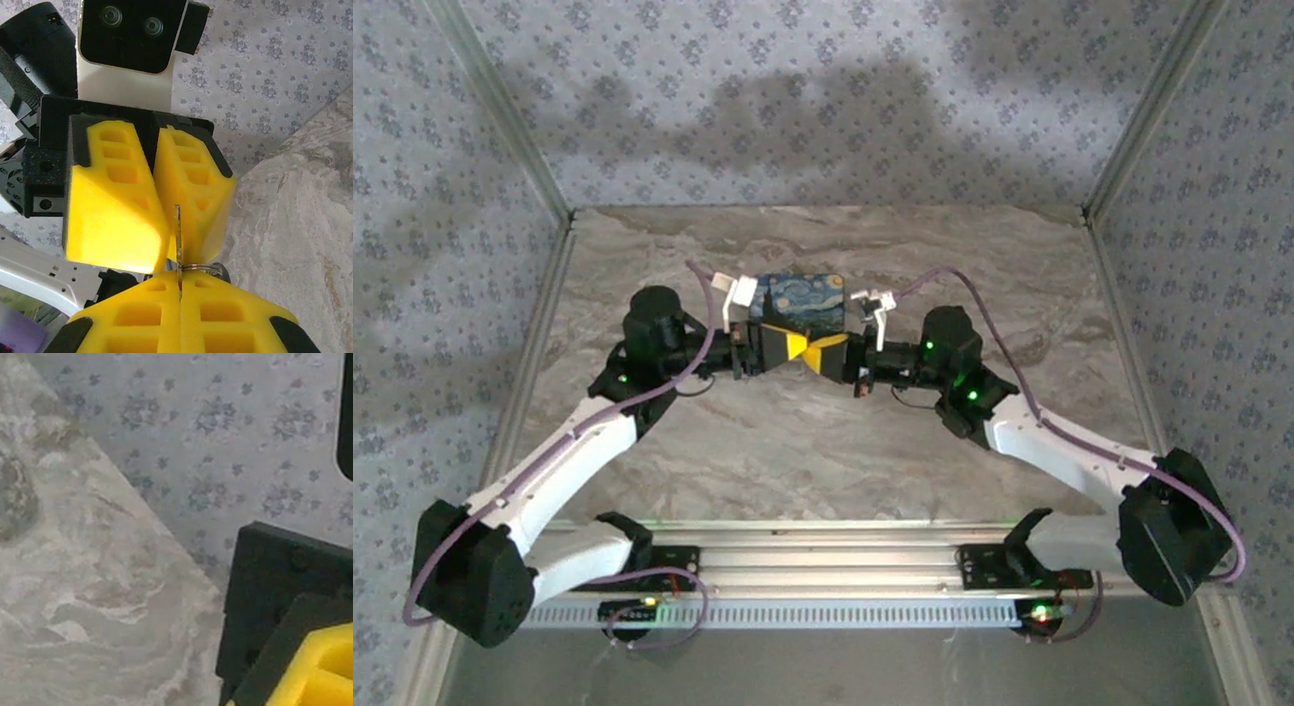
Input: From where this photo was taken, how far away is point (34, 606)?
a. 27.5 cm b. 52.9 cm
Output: b.
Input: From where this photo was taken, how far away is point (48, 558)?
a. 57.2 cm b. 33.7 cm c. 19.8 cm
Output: a.
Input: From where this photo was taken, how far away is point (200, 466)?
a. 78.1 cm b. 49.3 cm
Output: a.
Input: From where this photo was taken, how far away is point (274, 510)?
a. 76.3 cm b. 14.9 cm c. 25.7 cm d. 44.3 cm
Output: a.
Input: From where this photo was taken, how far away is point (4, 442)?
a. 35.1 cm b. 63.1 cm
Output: b.
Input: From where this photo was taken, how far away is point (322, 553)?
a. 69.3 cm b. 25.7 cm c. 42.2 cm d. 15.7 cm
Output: d.
